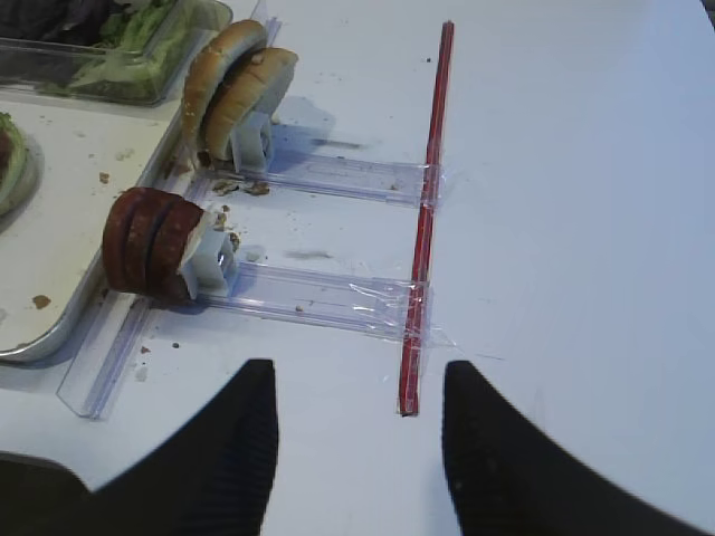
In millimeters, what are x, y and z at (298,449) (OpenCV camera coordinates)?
(-9, 29, 81)

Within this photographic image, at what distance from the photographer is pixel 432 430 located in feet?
0.954

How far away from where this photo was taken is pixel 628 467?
28.6cm

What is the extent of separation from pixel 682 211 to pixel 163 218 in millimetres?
353

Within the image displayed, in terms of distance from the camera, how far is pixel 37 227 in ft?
1.206

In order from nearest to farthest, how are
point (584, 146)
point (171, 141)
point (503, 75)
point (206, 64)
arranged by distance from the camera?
point (206, 64) < point (171, 141) < point (584, 146) < point (503, 75)

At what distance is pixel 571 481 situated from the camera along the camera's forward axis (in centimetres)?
7.3

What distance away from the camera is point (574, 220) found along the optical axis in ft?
1.272

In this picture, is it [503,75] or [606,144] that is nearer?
[606,144]

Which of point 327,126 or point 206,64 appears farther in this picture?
point 327,126

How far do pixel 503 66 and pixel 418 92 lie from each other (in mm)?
89

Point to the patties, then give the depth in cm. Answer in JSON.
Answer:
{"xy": [150, 243], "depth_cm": 29.3}

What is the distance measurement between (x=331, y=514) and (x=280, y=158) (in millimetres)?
373

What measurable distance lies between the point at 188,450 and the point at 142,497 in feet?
0.037

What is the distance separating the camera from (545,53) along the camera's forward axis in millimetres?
514

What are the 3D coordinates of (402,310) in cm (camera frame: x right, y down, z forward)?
(2.6, 3.7, 33.9)

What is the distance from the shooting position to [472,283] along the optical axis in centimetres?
35.4

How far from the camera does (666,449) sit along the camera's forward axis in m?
0.292
